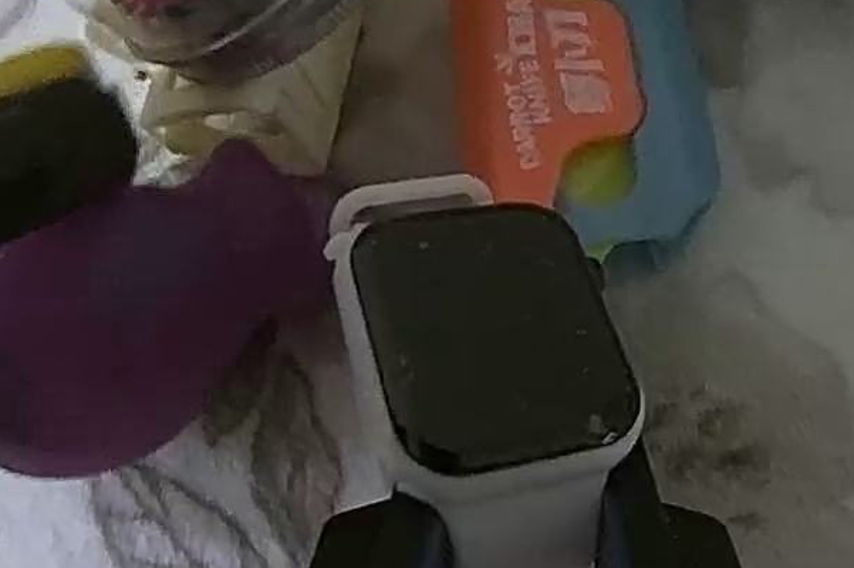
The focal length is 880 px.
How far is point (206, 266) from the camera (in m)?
0.124
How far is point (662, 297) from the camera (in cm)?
14.5
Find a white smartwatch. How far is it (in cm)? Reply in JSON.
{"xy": [500, 402], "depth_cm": 9.6}
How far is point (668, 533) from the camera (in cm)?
8.9
